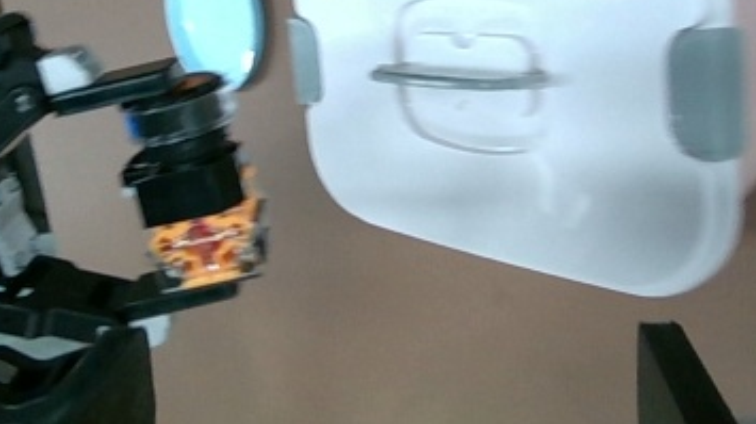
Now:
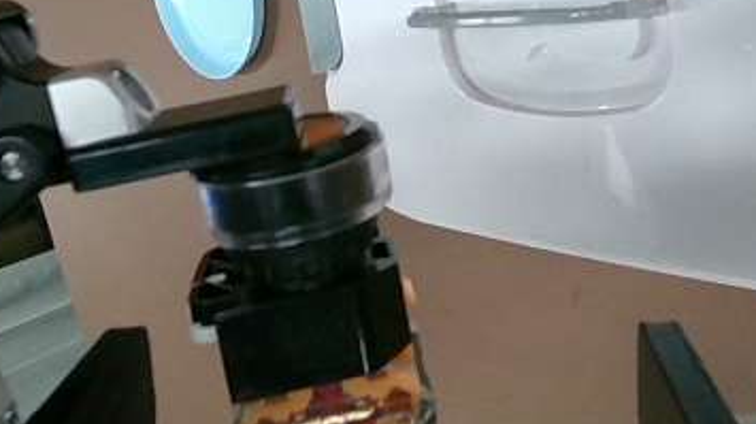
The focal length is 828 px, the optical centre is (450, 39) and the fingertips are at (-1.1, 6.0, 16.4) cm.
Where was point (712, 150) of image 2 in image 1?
[572, 185]
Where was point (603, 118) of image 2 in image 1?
[505, 156]
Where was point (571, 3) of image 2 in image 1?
[485, 74]
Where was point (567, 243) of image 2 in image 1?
[479, 246]
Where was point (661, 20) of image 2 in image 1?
[545, 91]
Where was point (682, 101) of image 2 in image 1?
[554, 149]
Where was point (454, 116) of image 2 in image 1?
[404, 147]
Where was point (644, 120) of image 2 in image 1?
[529, 160]
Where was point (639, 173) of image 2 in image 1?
[527, 198]
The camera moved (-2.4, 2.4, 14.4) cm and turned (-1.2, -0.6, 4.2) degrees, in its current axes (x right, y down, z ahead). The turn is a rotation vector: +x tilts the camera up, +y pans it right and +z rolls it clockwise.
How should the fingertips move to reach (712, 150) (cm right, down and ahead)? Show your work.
In image 1: (572, 185)
Lens distortion: small
With the camera's turn undone = (572, 185) rotated by (1.2, 0.6, -4.2) degrees = (590, 158)
Parallax in x = 590 - 712 = -122 px
Pixels from centre = 590 - 450 = 140 px
Depth = (focal length * move right - pixels from centre * move ahead) / parallax = (828 * (-2.4) - 140 * 14.4) / (-122) = (-1987.2 - 2016) / (-122) = -4003.2 / (-122) = 32.8 cm
Right of the camera = (x - centre x) * depth / focal length = (712 - 450) * 32.8 / 828 = 10.4 cm
Down from the camera = (y - centre y) * depth / focal length = (150 - 39) * 32.8 / 828 = 4.4 cm
From the fingertips = (right, down, depth) - fingertips = (10.4, 4.4, 32.8) - (-1.1, 6.0, 16.4) = (11.5, -1.6, 16.4) cm
Would closing now pinch that exact spot? no
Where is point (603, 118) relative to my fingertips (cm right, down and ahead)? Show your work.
In image 1: (505, 156)
Lens distortion: small
With the camera's turn undone = (505, 156) rotated by (1.2, 0.6, -4.2) degrees = (521, 134)
Parallax in x = 521 - 603 = -82 px
Pixels from centre = 521 - 450 = 71 px
Depth = (focal length * move right - pixels from centre * move ahead) / parallax = (828 * (-2.4) - 71 * 14.4) / (-82) = (-1987.2 - 1022.4) / (-82) = -3009.6 / (-82) = 36.7 cm
Right of the camera = (x - centre x) * depth / focal length = (603 - 450) * 36.7 / 828 = 6.8 cm
Down from the camera = (y - centre y) * depth / focal length = (118 - 39) * 36.7 / 828 = 3.5 cm
From the fingertips = (right, down, depth) - fingertips = (6.8, 3.5, 36.7) - (-1.1, 6.0, 16.4) = (7.9, -2.5, 20.3) cm
Would closing now pinch that exact spot? no
